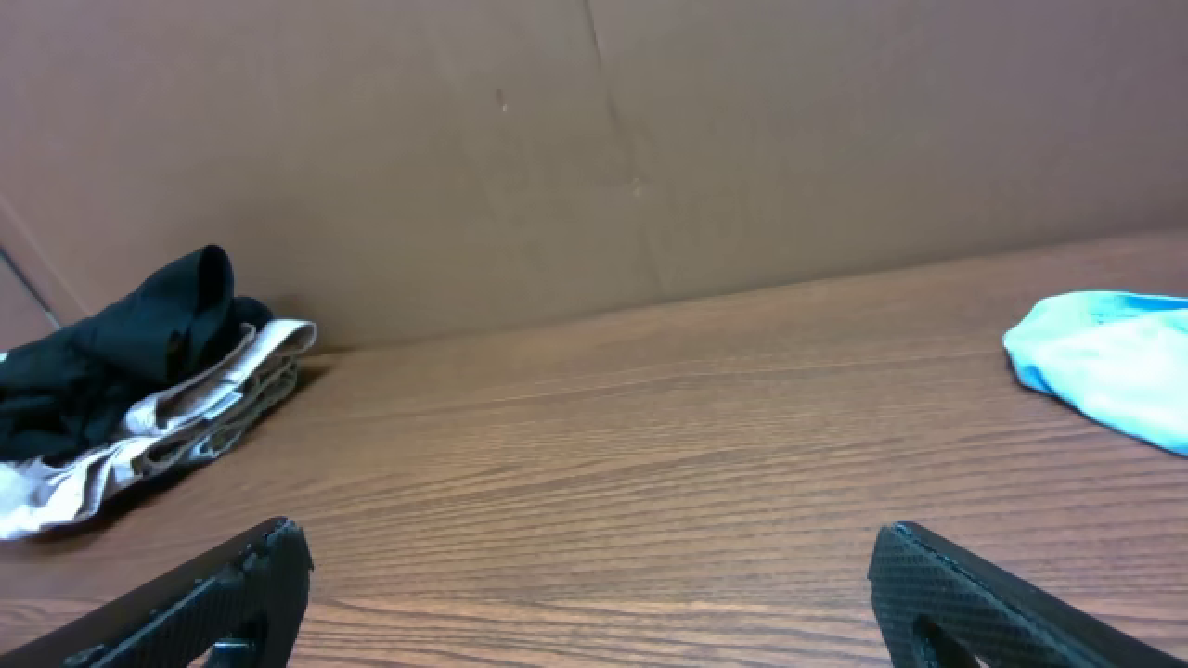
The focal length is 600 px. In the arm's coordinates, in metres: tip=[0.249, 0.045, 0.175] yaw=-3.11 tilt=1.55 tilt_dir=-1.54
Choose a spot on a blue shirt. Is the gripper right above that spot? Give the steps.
Blue shirt: pixel (1118, 362)
Spot straight below the gripper: below the image
Offset right in the image ≈ 0.278 m
Offset up in the image ≈ 0.240 m
Image right, in the arm's axes = (cos(yaw), sin(yaw)) = (cos(-3.11), sin(-3.11)) = (-1.000, -0.032)
Image up, in the arm's axes = (-sin(yaw), cos(yaw)) = (0.032, -1.000)
Move = offset right · image right + offset up · image up = 0.278 · (-1.000, -0.032) + 0.240 · (0.032, -1.000) = (-0.270, -0.249) m
Goal = tip + move = (0.249, 0.045) + (-0.270, -0.249) = (-0.021, -0.204) m
Distance to move = √((-0.270)² + (-0.249)²) = 0.367 m
Lined up (within 0.02 m)? 0.367 ≥ 0.02, so no
